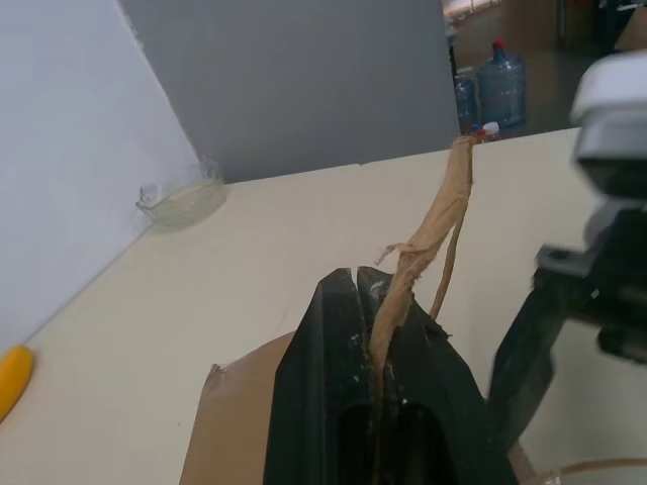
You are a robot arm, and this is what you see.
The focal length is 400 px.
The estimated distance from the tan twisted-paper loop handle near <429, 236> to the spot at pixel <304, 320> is 2.6 cm.
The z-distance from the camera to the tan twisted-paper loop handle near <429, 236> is 6.9 cm.
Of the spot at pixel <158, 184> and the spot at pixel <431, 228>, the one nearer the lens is the spot at pixel <431, 228>.
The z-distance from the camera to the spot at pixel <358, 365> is 6.0 cm.
